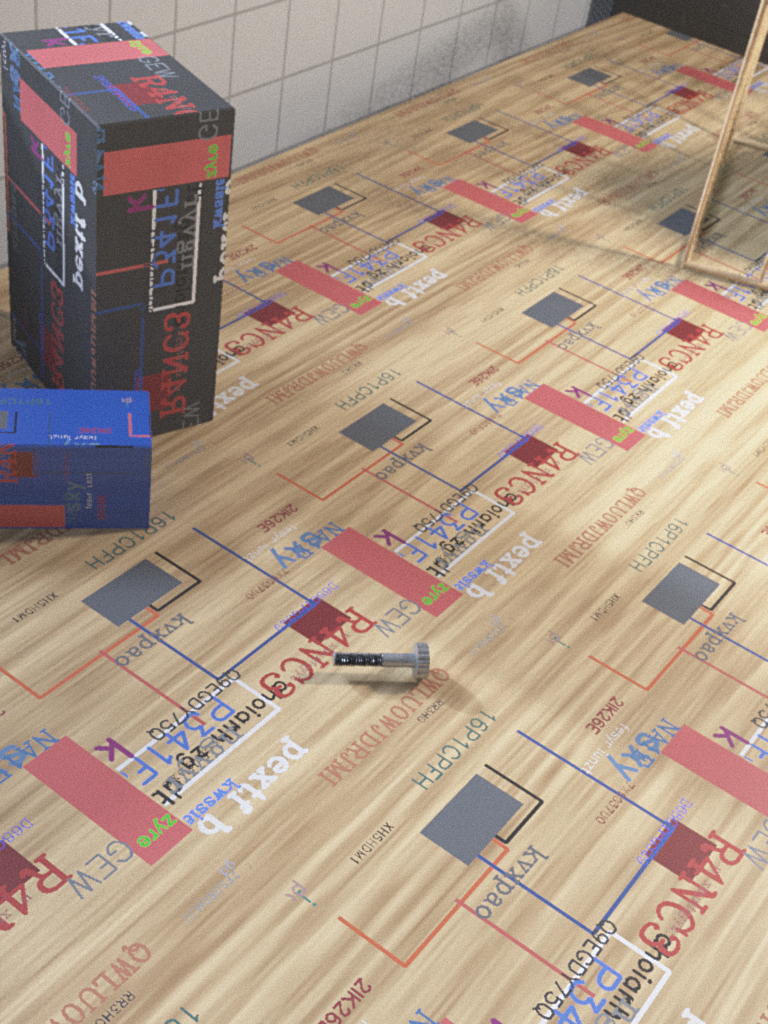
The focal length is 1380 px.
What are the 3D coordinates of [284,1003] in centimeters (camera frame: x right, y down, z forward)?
(-3.1, 15.4, 43.2)

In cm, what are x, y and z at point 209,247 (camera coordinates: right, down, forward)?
(-7.6, -11.6, 60.3)

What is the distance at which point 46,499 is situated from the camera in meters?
0.579

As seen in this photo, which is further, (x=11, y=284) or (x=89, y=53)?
(x=11, y=284)

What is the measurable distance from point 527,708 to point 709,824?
0.082 m

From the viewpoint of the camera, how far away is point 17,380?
671mm

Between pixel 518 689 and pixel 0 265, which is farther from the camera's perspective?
pixel 0 265

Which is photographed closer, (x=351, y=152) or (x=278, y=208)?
(x=278, y=208)

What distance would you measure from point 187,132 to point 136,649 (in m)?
0.210

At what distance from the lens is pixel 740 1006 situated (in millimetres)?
454

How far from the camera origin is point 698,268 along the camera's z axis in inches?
33.65

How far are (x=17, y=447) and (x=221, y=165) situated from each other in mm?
146

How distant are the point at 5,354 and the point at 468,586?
0.266 m

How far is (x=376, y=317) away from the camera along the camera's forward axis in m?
0.763

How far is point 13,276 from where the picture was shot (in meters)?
0.664

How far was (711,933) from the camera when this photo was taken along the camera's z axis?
475 mm

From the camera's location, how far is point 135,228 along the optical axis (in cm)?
57.5
